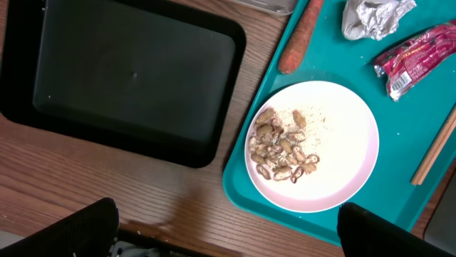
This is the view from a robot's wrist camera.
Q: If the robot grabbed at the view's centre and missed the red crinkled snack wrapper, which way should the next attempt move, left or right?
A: Right.
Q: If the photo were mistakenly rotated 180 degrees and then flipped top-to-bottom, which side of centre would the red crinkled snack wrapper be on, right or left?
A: Left.
